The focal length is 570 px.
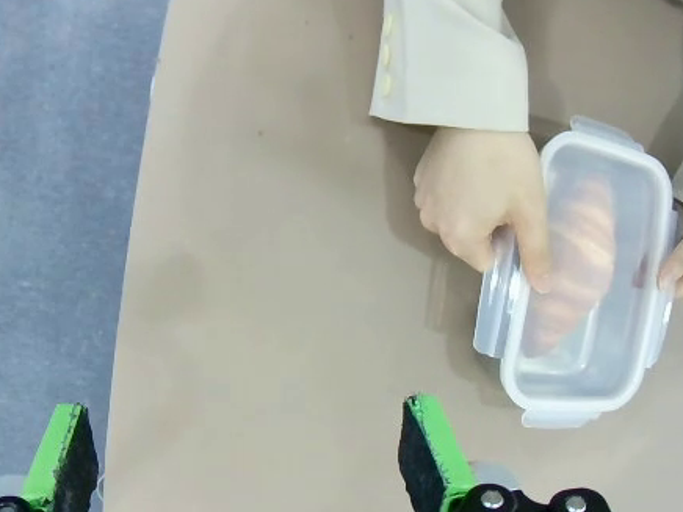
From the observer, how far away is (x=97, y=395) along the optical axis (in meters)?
1.18

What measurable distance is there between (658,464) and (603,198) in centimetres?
30.0

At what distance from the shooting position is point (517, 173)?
322 mm

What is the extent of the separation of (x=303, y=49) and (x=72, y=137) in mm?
954

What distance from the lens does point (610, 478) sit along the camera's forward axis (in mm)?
471

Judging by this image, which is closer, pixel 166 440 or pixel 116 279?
pixel 166 440

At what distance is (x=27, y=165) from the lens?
1.11 metres

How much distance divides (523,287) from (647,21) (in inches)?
11.89

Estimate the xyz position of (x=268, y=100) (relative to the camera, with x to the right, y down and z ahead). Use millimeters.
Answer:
(-48, -105, 372)

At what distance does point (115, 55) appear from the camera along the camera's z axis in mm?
1147

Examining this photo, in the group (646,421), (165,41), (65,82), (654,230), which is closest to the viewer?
(165,41)

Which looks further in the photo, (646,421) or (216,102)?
(646,421)

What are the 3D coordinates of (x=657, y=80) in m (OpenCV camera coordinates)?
(0.292, -0.158, 0.450)

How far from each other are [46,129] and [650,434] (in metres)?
1.24

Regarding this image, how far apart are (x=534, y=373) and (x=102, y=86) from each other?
1101 mm

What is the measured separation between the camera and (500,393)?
432 millimetres

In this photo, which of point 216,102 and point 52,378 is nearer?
point 216,102

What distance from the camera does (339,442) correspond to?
40.4cm

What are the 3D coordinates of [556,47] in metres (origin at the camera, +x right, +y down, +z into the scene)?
(0.179, -0.168, 0.423)

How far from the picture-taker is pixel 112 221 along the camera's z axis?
1169 mm

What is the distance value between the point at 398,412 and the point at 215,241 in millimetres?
183

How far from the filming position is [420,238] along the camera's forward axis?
0.41 m

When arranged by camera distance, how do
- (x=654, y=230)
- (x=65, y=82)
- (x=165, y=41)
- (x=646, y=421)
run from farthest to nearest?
(x=65, y=82), (x=646, y=421), (x=654, y=230), (x=165, y=41)
